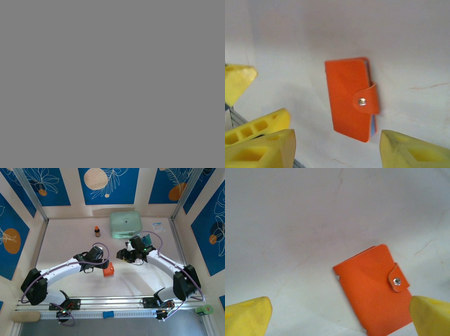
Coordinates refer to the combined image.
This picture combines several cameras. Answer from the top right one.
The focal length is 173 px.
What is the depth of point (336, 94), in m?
0.238
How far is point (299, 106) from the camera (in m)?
0.334
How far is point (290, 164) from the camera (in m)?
0.087
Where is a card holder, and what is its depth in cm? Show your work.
Position in the image: (351, 98)
Opposite edges: (348, 58), (360, 141)
Span in pixels = sqrt((360 - 348)^2 + (141 - 58)^2) = 84 px
Actual span ≈ 10.5 cm
Distance = focal length * actual span / span in pixels = 173 * 10.5 / 84 = 21.6 cm
